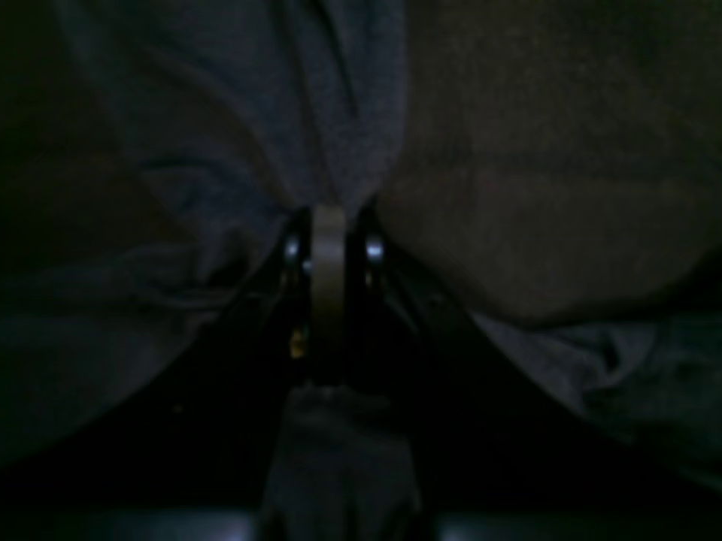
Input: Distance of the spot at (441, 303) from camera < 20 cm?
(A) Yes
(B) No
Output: (A)
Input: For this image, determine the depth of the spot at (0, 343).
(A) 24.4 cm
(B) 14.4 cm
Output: (B)
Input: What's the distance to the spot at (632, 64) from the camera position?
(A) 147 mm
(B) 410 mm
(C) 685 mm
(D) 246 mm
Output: (A)
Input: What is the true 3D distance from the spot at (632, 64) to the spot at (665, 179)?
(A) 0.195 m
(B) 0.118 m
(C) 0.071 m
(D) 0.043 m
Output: (D)
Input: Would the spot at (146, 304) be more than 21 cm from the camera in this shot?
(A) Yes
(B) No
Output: (B)
